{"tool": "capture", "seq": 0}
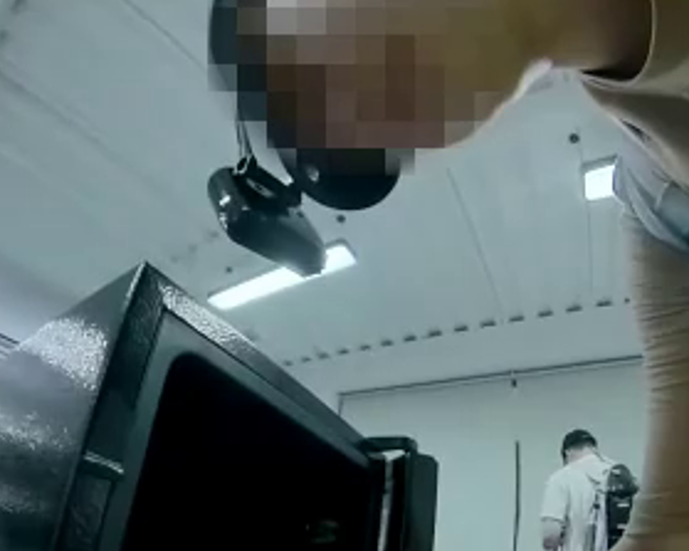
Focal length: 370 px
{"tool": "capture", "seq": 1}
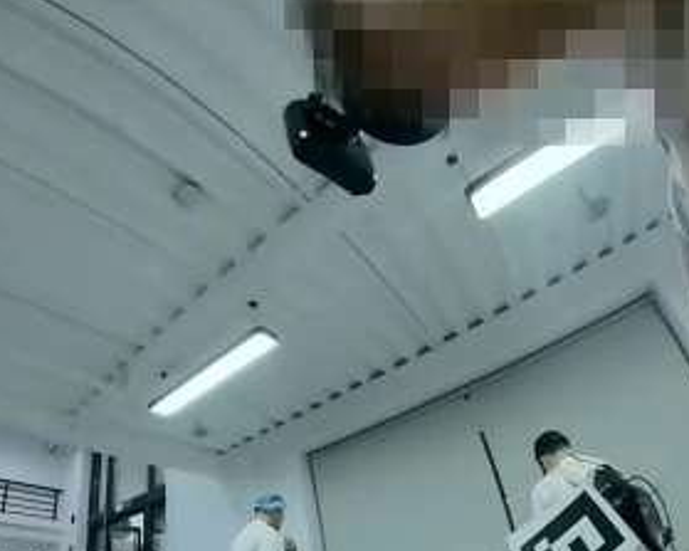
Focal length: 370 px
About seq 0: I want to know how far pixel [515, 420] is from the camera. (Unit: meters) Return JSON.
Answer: {"estimate_m": 3.12}
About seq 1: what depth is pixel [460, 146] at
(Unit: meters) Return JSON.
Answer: {"estimate_m": 2.02}
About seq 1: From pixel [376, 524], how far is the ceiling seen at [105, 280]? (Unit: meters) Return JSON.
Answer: {"estimate_m": 3.07}
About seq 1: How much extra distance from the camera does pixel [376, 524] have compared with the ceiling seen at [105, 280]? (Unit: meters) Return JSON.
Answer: {"estimate_m": 1.13}
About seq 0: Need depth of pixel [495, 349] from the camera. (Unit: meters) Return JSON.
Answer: {"estimate_m": 3.34}
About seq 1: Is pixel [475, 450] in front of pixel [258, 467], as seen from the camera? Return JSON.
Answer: {"estimate": true}
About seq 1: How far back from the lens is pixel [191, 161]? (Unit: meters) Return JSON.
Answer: {"estimate_m": 1.64}
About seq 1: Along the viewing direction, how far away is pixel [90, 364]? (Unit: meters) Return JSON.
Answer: {"estimate_m": 2.23}
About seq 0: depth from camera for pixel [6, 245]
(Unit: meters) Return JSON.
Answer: {"estimate_m": 2.24}
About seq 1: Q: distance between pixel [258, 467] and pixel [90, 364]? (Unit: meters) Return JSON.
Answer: {"estimate_m": 2.19}
